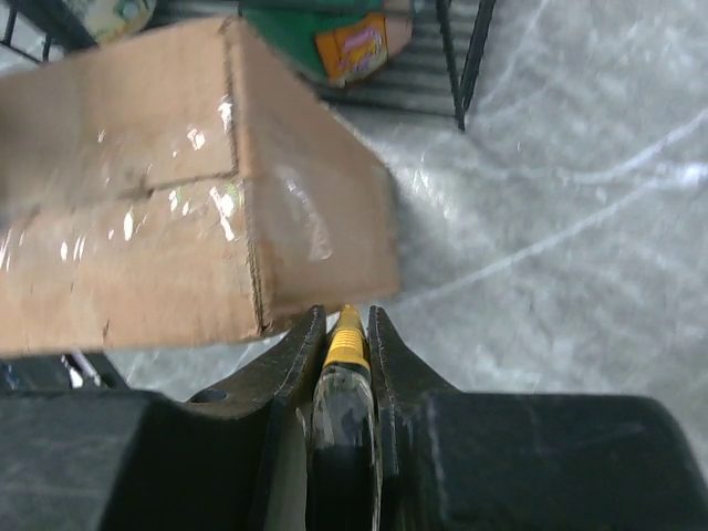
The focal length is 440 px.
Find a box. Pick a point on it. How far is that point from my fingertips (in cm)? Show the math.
Where the fingertips would meet: at (346, 317), depth ≈ 14.9 cm
Box: at (188, 201), depth ≈ 13.3 cm
Ahead = object depth - fingertip depth = 13.3 - 14.9 = -1.6 cm
Right of the fingertips ≈ -4.8 cm
Down from the fingertips ≈ -3.7 cm
Straight-line distance = sqrt(ahead^2 + right^2 + down^2) = sqrt((-1.6)^2 + (-4.8)^2 + (-3.7)^2) = 6.3 cm
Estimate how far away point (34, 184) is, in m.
0.15
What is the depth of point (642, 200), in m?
0.29
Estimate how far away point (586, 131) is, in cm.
30.2
